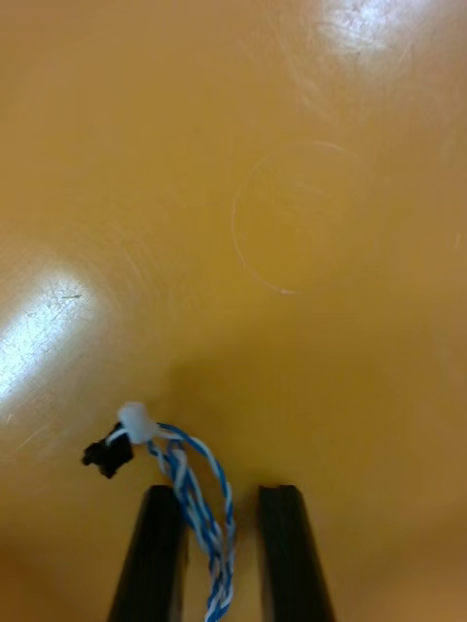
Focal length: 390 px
Depth of the point at column 270, row 465 from the viewer?
A: 3.6 cm
B: 5.1 cm
C: 7.1 cm
D: 10.0 cm

D: 10.0 cm

At what distance from the camera does the point at column 29, row 556 appear?
A: 2.2 cm
B: 3.8 cm
C: 6.6 cm
D: 11.4 cm

D: 11.4 cm

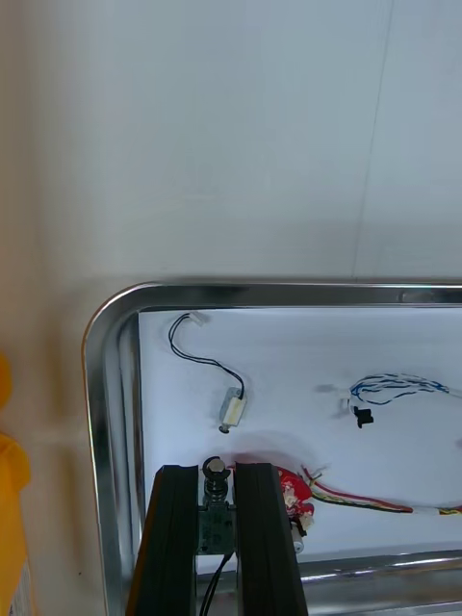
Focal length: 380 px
Depth of the point at column 410, row 402 from the viewer?
A: 47.1 cm
B: 25.2 cm

B: 25.2 cm

At what distance from the camera does the point at column 378, row 109 appear?
A: 19.3 cm
B: 91.7 cm
C: 200.2 cm
D: 42.0 cm

A: 19.3 cm

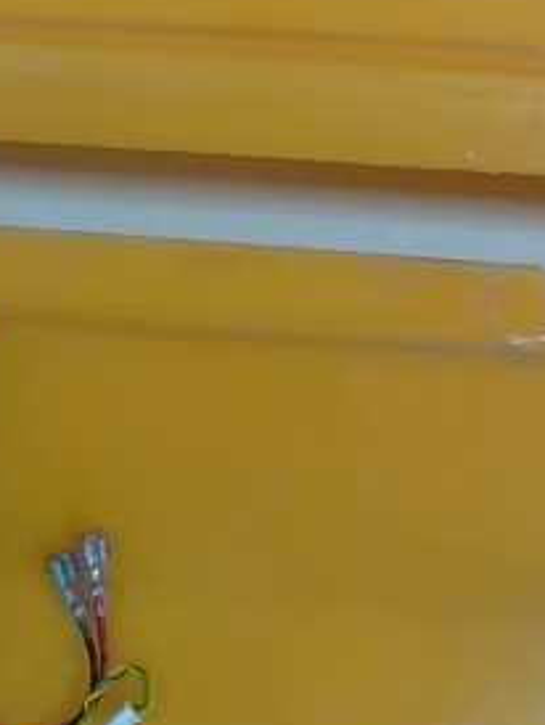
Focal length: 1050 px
Depth of the point at column 3, row 480 from the viewer?
A: 7.0 cm
B: 10.7 cm
C: 16.4 cm
D: 25.0 cm

D: 25.0 cm

At what distance from the camera does the point at column 27, row 474 appear?
A: 77.3 cm
B: 25.0 cm
C: 43.9 cm

B: 25.0 cm

